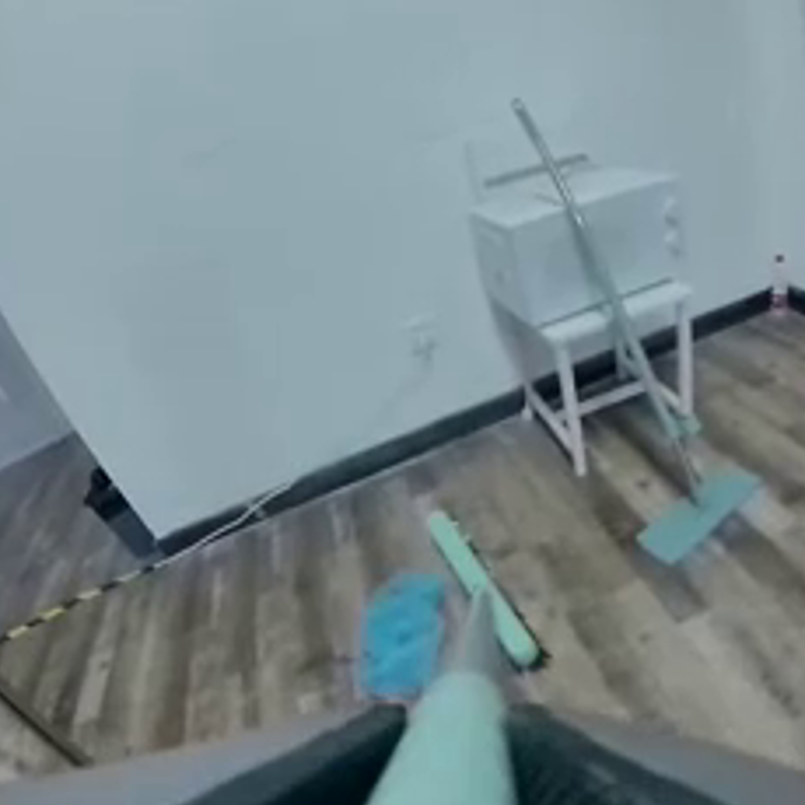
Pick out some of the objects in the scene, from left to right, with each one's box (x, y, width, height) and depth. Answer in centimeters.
blue cloth: [360, 574, 84, 126]; 116.1 cm
white box: [472, 164, 210, 162]; 112.7 cm
white chair: [497, 280, 196, 196]; 121.1 cm
teal flat mop: [511, 98, 249, 466]; 120.8 cm

